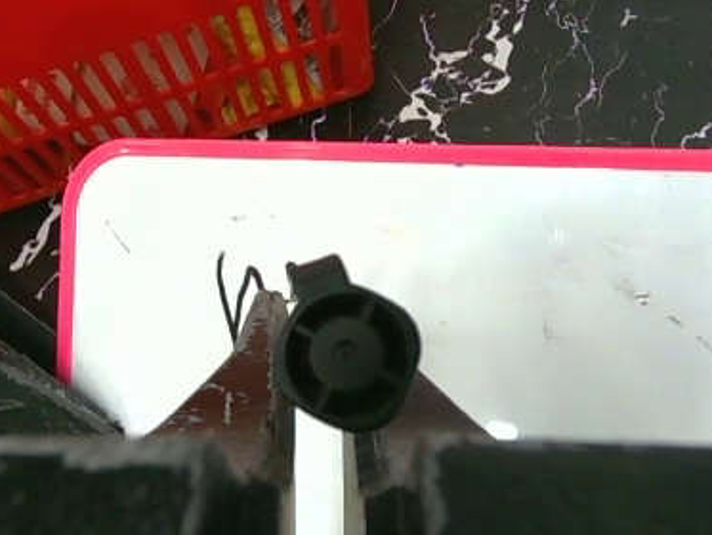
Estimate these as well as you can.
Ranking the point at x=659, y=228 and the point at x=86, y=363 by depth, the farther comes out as the point at x=86, y=363.
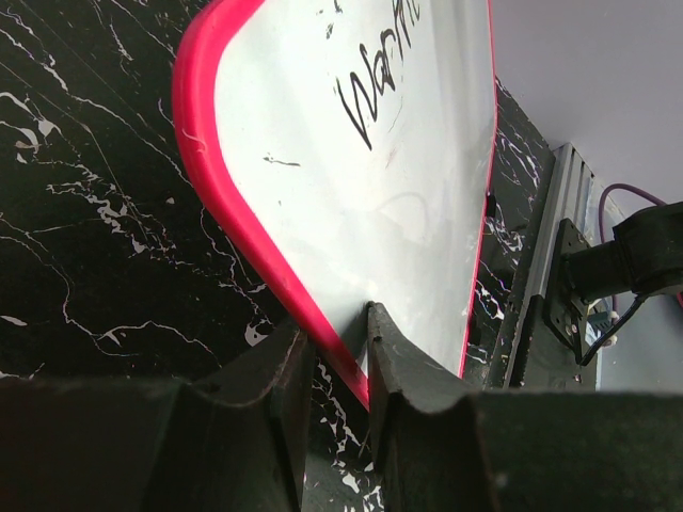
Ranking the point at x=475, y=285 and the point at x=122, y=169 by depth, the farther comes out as the point at x=475, y=285.
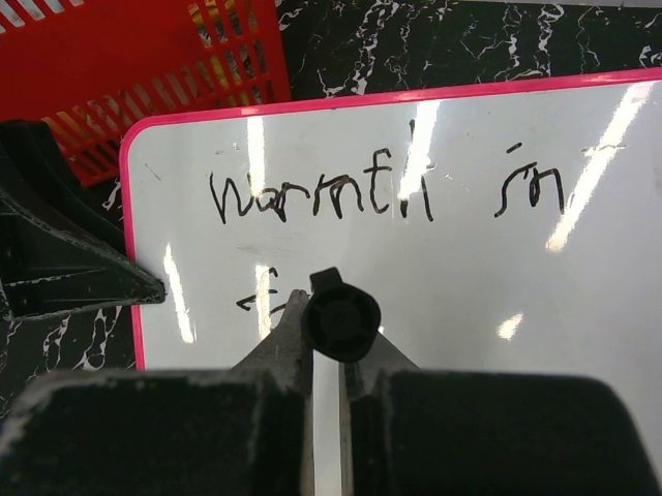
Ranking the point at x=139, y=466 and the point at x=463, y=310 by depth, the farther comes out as the point at x=463, y=310.
